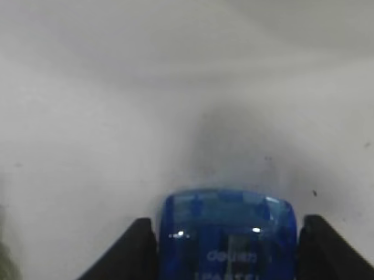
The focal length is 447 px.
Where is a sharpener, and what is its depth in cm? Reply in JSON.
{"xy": [225, 266], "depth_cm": 11.1}
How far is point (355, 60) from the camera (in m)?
0.125
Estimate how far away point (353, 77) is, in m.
0.126
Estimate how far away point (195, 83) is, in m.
0.122
